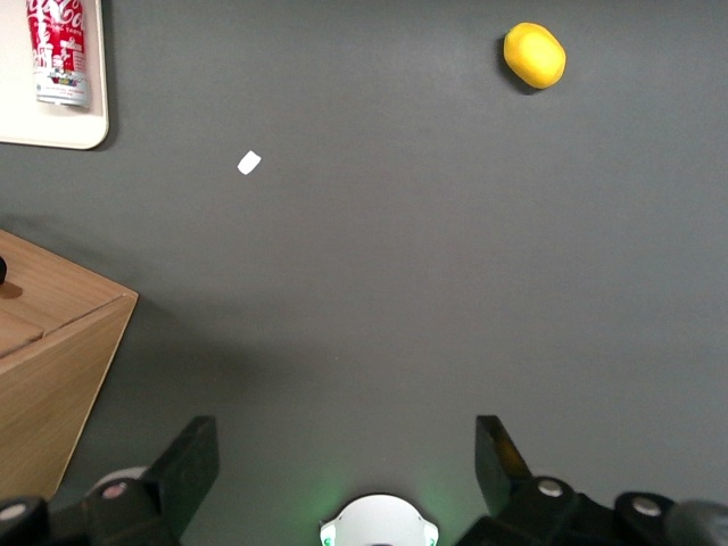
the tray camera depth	21.4 inches
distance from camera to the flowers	no flowers in view
